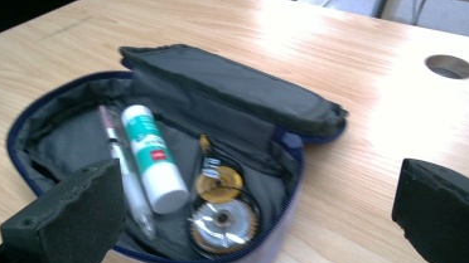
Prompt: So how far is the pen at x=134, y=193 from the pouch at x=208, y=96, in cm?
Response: 9.1 cm.

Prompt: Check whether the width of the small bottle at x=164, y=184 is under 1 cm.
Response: No.

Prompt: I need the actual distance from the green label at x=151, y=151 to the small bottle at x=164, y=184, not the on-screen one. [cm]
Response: 3.1 cm.

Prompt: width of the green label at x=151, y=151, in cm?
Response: 2.3 cm.

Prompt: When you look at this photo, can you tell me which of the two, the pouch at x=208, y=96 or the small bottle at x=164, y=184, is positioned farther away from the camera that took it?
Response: The pouch.

